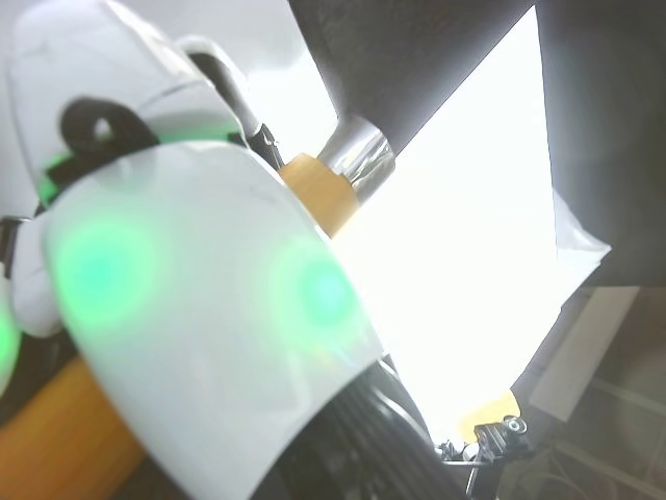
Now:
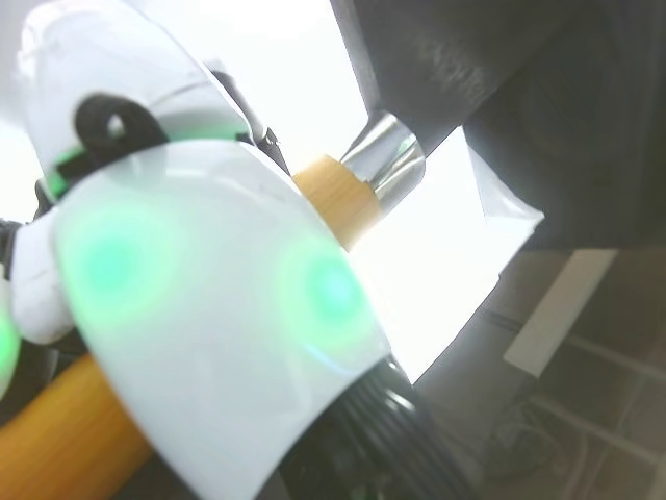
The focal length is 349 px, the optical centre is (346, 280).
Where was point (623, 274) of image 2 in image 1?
[645, 316]
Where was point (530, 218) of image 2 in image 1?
[597, 250]
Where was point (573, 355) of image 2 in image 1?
[600, 399]
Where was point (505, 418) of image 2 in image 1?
[530, 466]
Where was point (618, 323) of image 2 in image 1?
[645, 366]
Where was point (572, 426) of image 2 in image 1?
[606, 477]
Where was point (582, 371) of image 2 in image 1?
[610, 416]
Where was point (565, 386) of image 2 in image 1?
[594, 433]
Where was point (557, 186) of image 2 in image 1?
[622, 220]
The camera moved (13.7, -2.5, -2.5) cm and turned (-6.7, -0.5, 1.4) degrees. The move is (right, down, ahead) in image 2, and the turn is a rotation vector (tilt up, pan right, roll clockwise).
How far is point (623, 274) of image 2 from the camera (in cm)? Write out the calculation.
Same point in image 1: (645, 316)
Lens distortion: too large to triangulate
Depth by eye ~ 205.2 cm
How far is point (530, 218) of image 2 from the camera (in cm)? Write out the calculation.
Same point in image 1: (597, 250)
Lens distortion: too large to triangulate
Depth by eye ~ 68.3 cm
